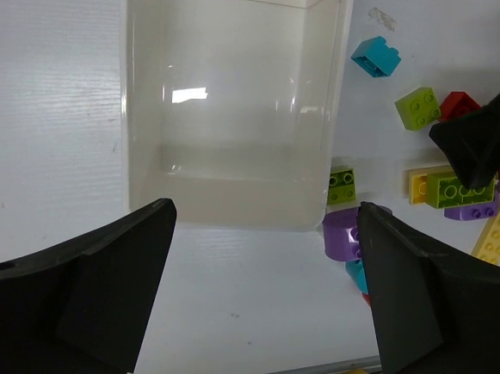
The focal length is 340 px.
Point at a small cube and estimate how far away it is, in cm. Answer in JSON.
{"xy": [373, 56], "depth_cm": 29.6}
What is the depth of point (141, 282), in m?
0.12
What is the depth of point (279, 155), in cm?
33.2
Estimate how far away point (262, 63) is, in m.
0.31
